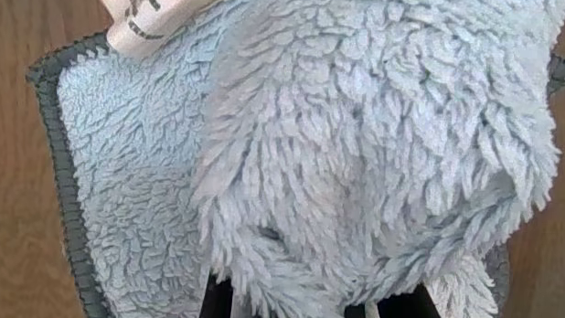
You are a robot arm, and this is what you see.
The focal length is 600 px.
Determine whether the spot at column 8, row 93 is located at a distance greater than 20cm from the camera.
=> Yep.
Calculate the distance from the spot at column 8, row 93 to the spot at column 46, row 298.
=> 19.0cm.
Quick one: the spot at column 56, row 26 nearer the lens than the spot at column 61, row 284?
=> Yep.
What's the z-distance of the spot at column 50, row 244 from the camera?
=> 51.0cm.
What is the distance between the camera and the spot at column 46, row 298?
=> 52.8cm.
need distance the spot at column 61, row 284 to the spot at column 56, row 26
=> 22.6cm.
